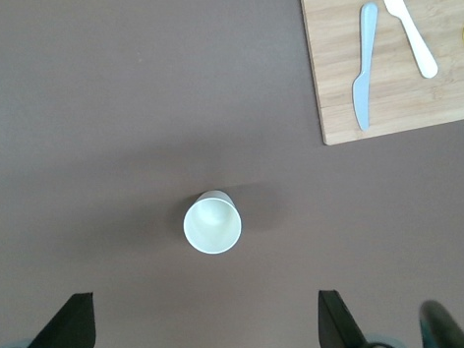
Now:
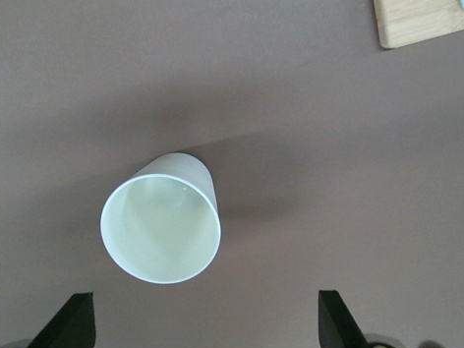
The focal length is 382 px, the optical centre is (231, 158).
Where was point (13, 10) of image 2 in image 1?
[142, 113]
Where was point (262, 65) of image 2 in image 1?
[264, 148]
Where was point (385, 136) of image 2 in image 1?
[326, 188]
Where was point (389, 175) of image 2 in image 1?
[328, 209]
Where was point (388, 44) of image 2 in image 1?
[326, 142]
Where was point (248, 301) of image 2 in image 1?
[247, 279]
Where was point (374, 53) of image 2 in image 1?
[320, 146]
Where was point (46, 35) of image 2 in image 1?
[157, 126]
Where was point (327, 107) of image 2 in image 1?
[296, 171]
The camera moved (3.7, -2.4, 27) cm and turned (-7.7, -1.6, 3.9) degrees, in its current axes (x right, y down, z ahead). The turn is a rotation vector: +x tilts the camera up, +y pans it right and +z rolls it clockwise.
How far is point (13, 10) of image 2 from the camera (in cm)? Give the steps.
Same point in image 1: (142, 113)
Lens distortion: small
Corrected for the turn = (142, 113) rotated by (7.7, 1.6, -3.9) degrees = (147, 66)
Shift in x = 147 - 13 = 134 px
Pixels from centre = 147 - 231 = -84 px
Depth = (focal length · move right - pixels from centre · move ahead) / shift = (382 · 3.7 - (-84) · 27) / 134 = (1413.4 - (-2268)) / 134 = 3681.4 / 134 = 27.5 cm
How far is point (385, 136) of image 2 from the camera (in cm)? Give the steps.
Same point in image 1: (326, 188)
Lens distortion: small
Corrected for the turn = (326, 188) rotated by (7.7, 1.6, -3.9) degrees = (337, 130)
Shift in x = 337 - 385 = -48 px
Pixels from centre = 337 - 231 = 106 px
Depth = (focal length · move right - pixels from centre · move ahead) / shift = (382 · 3.7 - 106 · 27) / (-48) = (1413.4 - 2862) / (-48) = -1448.6 / (-48) = 30.2 cm
